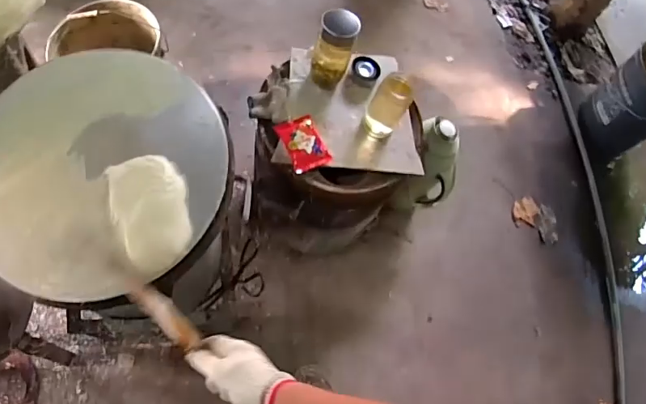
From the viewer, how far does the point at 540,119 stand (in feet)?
6.29

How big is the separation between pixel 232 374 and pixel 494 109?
5.519 feet

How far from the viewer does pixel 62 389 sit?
1.21m

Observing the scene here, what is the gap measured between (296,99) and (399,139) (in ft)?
0.81

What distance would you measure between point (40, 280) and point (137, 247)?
0.14 meters

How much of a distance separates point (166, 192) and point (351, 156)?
0.53 m

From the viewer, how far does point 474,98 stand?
1.90 meters

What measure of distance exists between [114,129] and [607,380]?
1.96 m

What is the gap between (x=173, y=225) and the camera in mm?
617

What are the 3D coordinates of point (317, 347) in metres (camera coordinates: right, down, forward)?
(-0.007, 0.427, 1.435)

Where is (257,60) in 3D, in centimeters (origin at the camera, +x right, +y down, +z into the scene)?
(-21.4, -51.2, 174.5)

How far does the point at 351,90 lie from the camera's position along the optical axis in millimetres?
1132

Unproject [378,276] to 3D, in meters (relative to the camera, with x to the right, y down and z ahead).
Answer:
(0.175, 0.224, 1.536)

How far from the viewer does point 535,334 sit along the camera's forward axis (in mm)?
1644

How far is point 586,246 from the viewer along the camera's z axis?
1780 mm

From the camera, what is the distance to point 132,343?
1309 mm

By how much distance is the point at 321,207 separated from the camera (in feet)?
3.80
